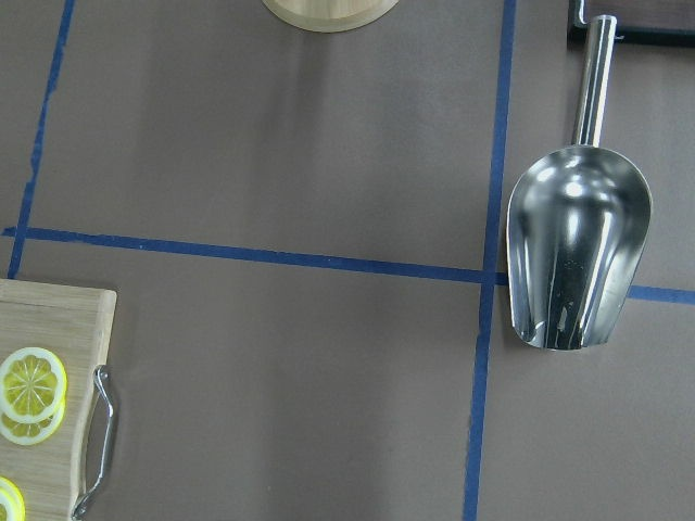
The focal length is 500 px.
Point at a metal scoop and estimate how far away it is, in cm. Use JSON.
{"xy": [580, 205], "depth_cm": 36.3}
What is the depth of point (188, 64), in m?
0.447
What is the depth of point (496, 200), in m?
0.402
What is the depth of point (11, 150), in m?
0.453
